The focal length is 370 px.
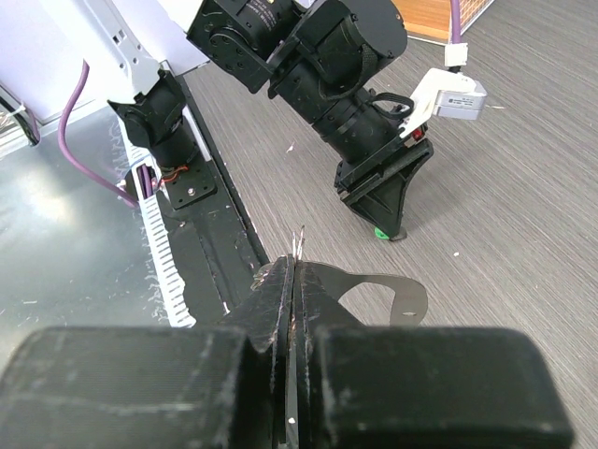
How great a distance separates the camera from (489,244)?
15.79 inches

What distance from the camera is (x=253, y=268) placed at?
0.451 m

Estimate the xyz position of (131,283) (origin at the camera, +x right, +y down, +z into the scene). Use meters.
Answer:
(-0.222, 0.078, 0.478)

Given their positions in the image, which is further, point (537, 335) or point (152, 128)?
point (152, 128)

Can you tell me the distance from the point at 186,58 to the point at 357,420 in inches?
34.09

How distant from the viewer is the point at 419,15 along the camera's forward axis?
25.11 inches

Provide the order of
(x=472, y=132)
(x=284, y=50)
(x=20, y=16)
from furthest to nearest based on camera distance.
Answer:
(x=20, y=16)
(x=472, y=132)
(x=284, y=50)

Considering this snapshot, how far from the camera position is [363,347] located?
3.3 centimetres

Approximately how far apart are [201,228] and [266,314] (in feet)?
1.423

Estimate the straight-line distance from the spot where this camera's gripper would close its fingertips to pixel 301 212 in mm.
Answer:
333

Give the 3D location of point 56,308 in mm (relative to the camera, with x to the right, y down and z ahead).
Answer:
(-325, 112, 482)

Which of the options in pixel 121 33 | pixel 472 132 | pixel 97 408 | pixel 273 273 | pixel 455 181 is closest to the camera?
pixel 97 408

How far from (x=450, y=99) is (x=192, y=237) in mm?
355

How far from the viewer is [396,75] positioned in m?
0.582

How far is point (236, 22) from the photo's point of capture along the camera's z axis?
274mm

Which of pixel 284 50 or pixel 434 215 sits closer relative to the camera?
pixel 284 50

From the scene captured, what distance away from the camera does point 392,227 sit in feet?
1.330

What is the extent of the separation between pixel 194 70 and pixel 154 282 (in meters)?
0.458

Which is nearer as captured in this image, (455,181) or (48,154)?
(455,181)

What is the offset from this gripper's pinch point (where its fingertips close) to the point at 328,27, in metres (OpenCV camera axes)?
(0.023, -0.161, 0.116)

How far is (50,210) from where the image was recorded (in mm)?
590

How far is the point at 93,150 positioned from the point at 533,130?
697 millimetres

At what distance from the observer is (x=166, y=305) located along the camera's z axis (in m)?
0.448

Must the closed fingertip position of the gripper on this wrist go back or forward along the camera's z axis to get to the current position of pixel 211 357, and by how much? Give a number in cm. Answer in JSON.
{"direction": "back", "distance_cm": 11.6}

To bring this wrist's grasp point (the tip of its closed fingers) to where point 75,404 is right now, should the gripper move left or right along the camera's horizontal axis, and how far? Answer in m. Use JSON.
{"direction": "left", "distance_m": 0.016}

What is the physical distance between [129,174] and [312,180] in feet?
1.022

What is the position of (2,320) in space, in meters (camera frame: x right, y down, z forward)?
(-0.405, 0.131, 0.492)
